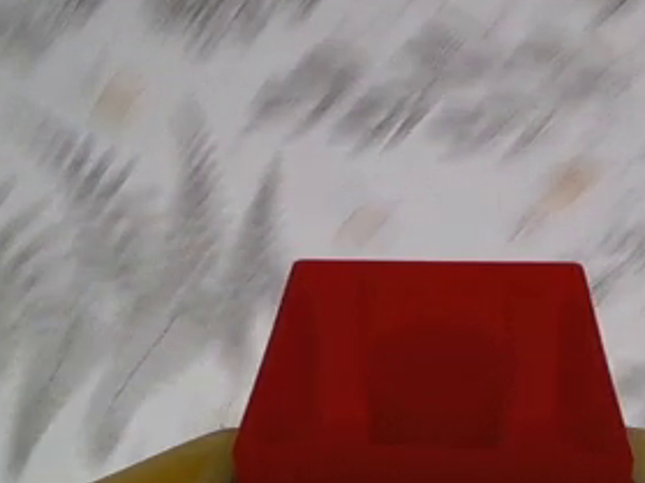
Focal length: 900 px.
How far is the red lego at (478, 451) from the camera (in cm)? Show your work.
Real span: about 3.2 cm
Edge pixels: (234, 448), (629, 454)
Span in pixels = sqrt((629 - 234)^2 + (454 - 448)^2) = 395 px
Distance = focal length * real span / span in pixels = 900 * 3.2 / 395 = 7.3 cm
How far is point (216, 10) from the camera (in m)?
0.24
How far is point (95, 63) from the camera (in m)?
0.23
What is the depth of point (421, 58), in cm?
24.9
